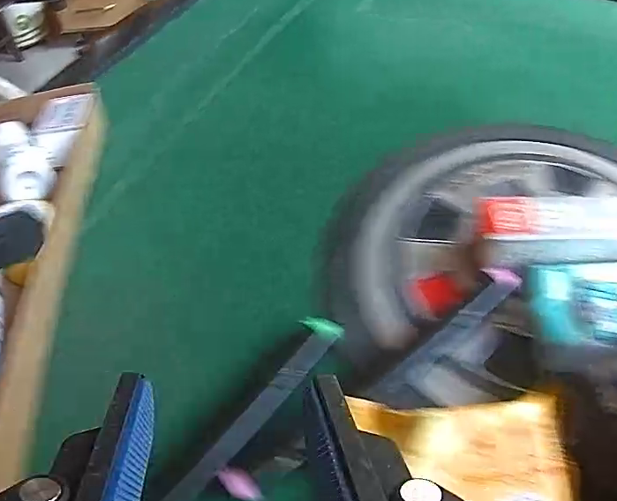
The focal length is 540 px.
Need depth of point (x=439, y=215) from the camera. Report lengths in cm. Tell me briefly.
Looking through the camera, point (x=439, y=215) is about 28.7 cm away.
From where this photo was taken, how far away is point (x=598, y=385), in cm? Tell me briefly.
The range from the camera to point (x=598, y=385) is 17.0 cm.
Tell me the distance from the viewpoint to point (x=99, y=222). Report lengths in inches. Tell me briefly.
The distance from the camera to point (x=99, y=222) is 12.6 in.
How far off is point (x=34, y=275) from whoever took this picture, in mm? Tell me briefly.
From where the picture was taken, point (x=34, y=275) is about 243 mm away.
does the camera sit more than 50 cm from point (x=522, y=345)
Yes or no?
No.
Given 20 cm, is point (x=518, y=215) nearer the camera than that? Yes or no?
No.
